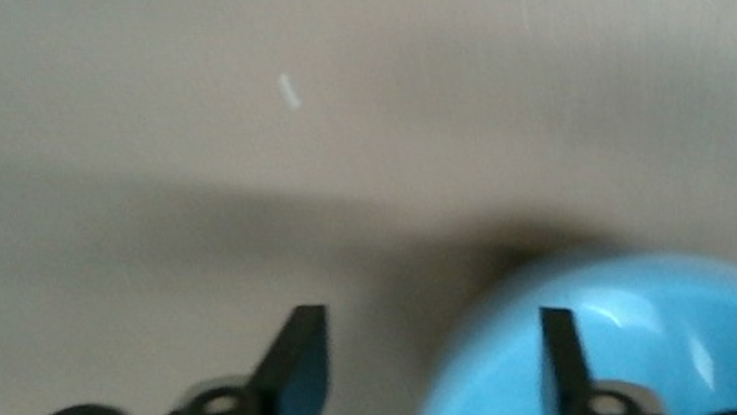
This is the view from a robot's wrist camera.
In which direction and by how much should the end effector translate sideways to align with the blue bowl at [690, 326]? Right 8.0 cm.
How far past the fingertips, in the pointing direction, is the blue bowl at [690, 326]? About 6.1 cm.
